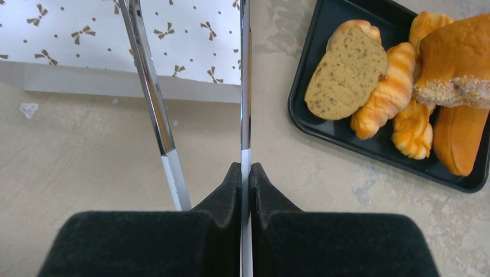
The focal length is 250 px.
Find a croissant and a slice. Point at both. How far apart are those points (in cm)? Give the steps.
Croissant: at (388, 101), depth: about 31.2 cm
Slice: at (352, 66), depth: about 30.5 cm
Difference in the image plane: about 6.4 cm
Depth difference = 31.2 - 30.5 = 0.7 cm
Distance = sqrt(difference in the image plane^2 + depth difference^2) = sqrt(6.4^2 + 0.7^2) = 6.4 cm
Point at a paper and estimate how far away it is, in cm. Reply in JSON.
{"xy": [58, 33], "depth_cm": 19.5}
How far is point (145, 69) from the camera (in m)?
0.117
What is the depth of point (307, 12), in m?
0.359
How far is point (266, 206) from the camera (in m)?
0.083
